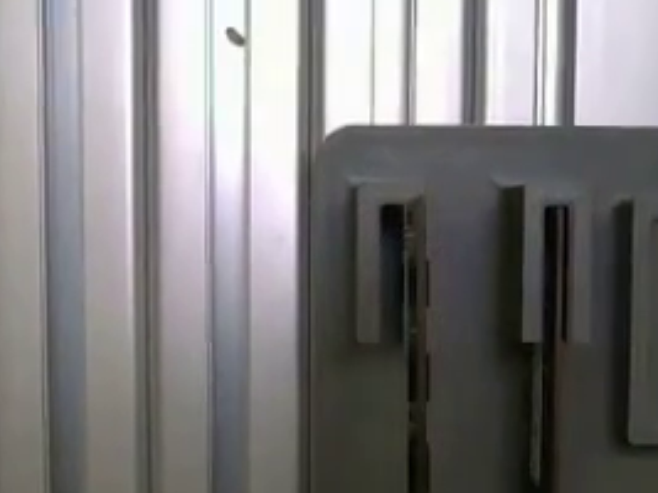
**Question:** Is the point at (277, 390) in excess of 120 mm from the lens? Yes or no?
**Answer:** Yes

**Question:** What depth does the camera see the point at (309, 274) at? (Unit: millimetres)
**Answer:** 238

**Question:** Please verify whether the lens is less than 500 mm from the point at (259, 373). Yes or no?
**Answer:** Yes

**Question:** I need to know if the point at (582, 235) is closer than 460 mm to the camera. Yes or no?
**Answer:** Yes

